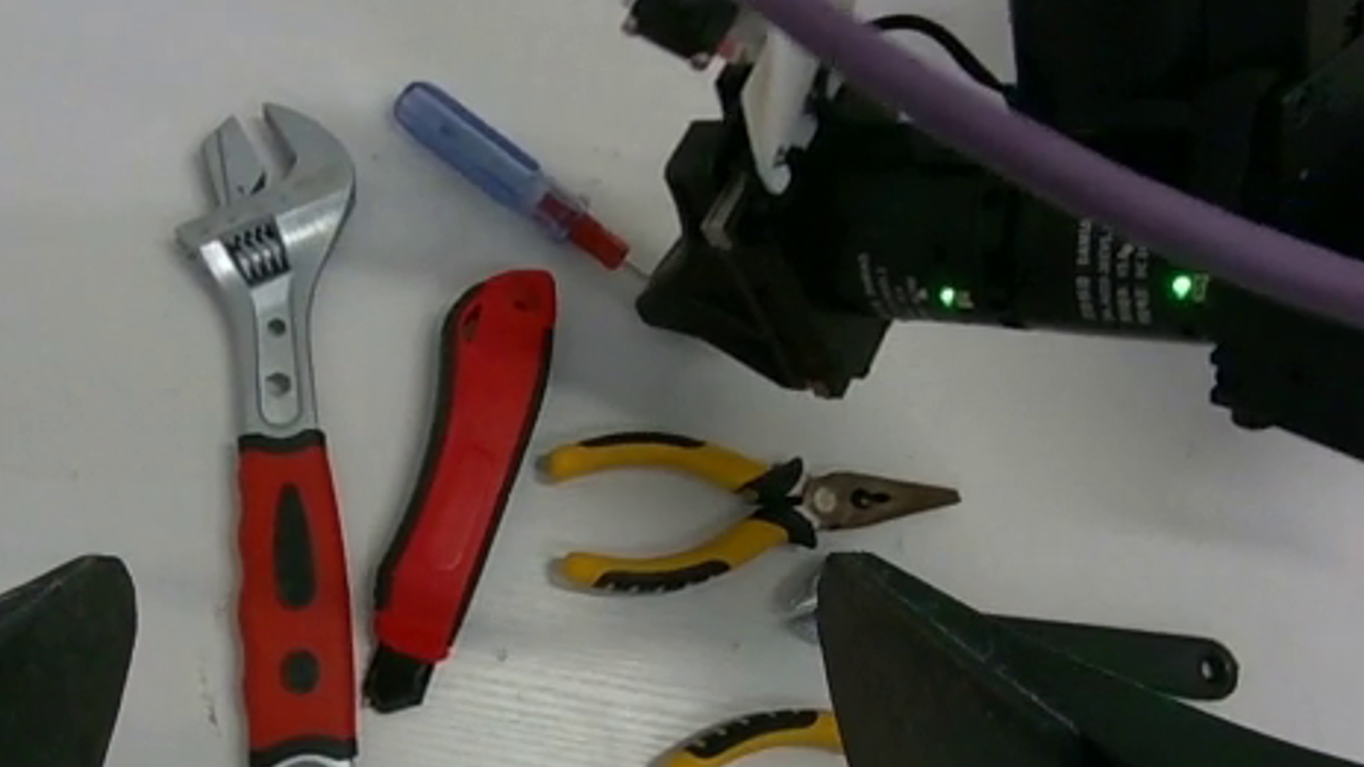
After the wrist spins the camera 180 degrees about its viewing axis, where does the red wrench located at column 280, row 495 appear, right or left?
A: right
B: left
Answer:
A: right
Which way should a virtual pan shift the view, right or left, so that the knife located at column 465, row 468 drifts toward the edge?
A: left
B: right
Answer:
B: right
